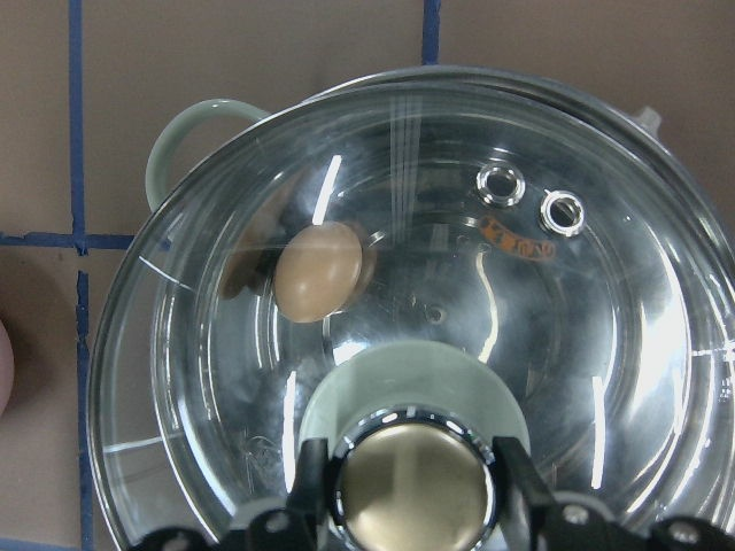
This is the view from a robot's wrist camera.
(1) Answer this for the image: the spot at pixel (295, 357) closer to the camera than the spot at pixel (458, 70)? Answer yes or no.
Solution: No
